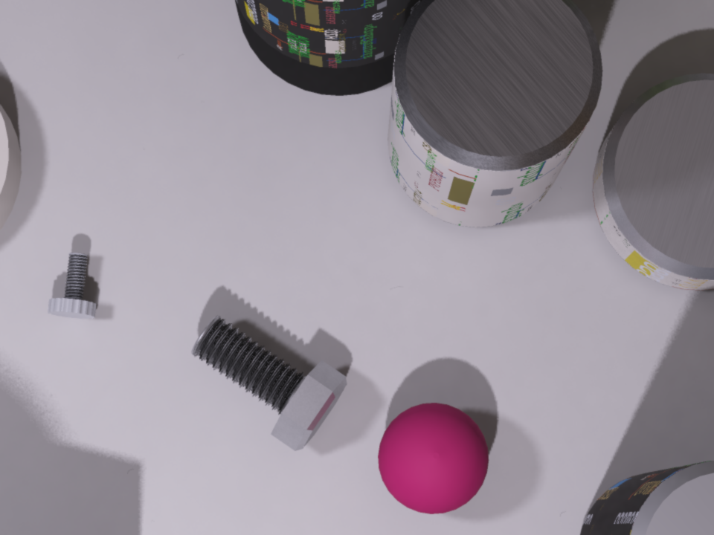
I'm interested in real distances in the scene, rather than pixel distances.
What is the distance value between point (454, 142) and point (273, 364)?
0.429ft

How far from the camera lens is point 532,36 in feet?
1.760

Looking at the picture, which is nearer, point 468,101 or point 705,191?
point 468,101

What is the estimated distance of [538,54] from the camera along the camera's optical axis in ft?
1.756

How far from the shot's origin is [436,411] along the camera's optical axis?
58.9 cm

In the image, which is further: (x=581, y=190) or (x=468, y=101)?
(x=581, y=190)

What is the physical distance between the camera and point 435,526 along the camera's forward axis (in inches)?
24.25

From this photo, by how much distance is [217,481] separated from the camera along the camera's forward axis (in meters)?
0.619

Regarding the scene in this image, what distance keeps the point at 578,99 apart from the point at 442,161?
0.171 ft

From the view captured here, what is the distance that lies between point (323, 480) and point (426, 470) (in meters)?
0.059

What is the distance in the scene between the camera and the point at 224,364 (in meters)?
0.607

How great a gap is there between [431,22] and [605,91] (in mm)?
136

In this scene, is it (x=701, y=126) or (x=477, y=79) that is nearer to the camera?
(x=477, y=79)

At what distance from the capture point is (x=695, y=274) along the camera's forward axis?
0.601 m

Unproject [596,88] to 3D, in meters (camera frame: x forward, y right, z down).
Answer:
(0.535, 0.084, -0.063)

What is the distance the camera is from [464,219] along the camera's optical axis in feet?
2.031

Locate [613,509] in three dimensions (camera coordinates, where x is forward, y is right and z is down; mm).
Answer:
(553, 93, 88)
